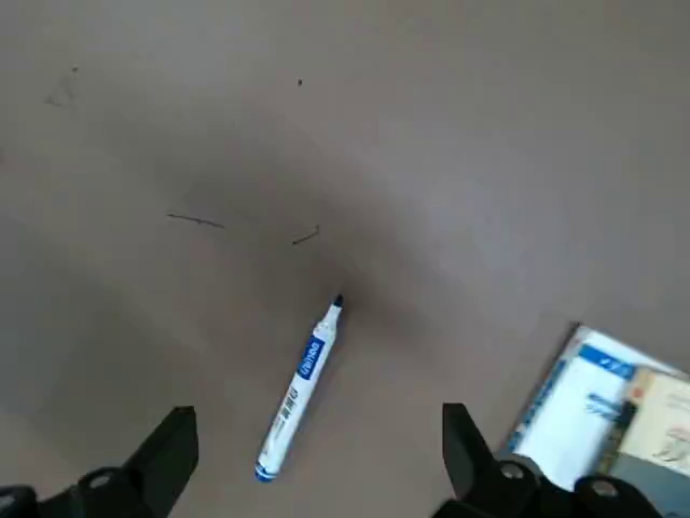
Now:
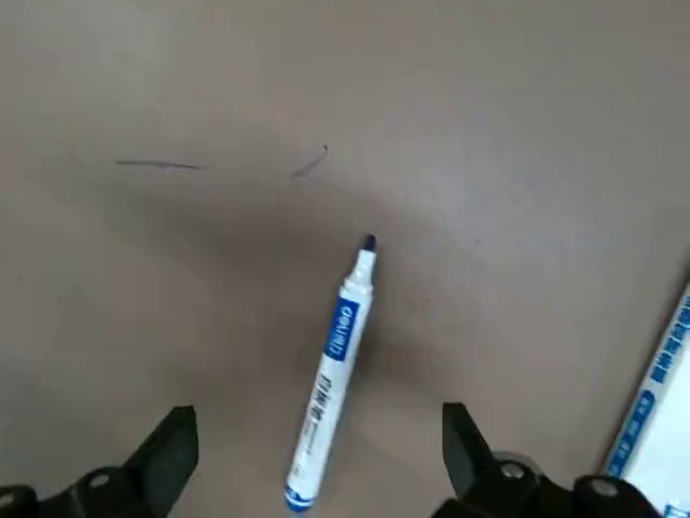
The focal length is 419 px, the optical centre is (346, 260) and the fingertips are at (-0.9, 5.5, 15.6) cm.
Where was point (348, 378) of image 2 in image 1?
[311, 391]
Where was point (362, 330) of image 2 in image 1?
[325, 359]
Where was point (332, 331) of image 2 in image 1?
[303, 358]
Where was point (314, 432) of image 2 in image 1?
[281, 426]
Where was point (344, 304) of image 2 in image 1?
[314, 341]
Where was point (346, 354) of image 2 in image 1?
[311, 375]
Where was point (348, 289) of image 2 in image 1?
[318, 331]
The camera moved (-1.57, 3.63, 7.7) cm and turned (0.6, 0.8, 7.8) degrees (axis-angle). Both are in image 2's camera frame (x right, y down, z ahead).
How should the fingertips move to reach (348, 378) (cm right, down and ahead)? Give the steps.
Match in image 1: (311, 391)
Lens distortion: small
Without the rotation = (311, 391) rotated by (-0.6, -0.8, -7.8) degrees = (323, 400)
Shift in x = 323 - 348 = -25 px
Pixels from centre = 323 - 346 = -23 px
Depth = (focal length × move right - pixels from centre × move ahead) / shift = (419 × (-1.57) - (-23) × 7.7) / (-25) = (-657.83 - (-177.1)) / (-25) = -480.73 / (-25) = 19.2 cm
Right of the camera = (x - centre x) × depth / focal length = (348 - 346) × 19.2 / 419 = 0.1 cm
Down from the camera = (y - centre y) × depth / focal length = (378 - 260) × 19.2 / 419 = 5.4 cm
From the fingertips = (right, down, depth) - fingertips = (0.1, 5.4, 19.2) - (-0.9, 5.5, 15.6) = (1.0, -0.1, 3.6) cm
Would closing now pinch that exact spot? no
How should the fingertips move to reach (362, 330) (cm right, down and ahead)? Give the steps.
Match in image 1: (325, 359)
Lens distortion: small
Without the rotation = (325, 359) rotated by (-0.6, -0.8, -7.8) degrees = (333, 366)
Shift in y = 366 - 330 = 36 px
Pixels from centre = 366 - 260 = 106 px
Depth = (focal length × move down - pixels from centre × move ahead) / shift = (419 × 3.63 - 106 × 7.7) / 36 = (1520.97 - 816.2) / 36 = 704.77 / 36 = 19.6 cm
Right of the camera = (x - centre x) × depth / focal length = (362 - 346) × 19.6 / 419 = 0.7 cm
Down from the camera = (y - centre y) × depth / focal length = (330 - 260) × 19.6 / 419 = 3.3 cm
From the fingertips = (right, down, depth) - fingertips = (0.7, 3.3, 19.6) - (-0.9, 5.5, 15.6) = (1.6, -2.2, 4.0) cm
Would closing now pinch that exact spot? no
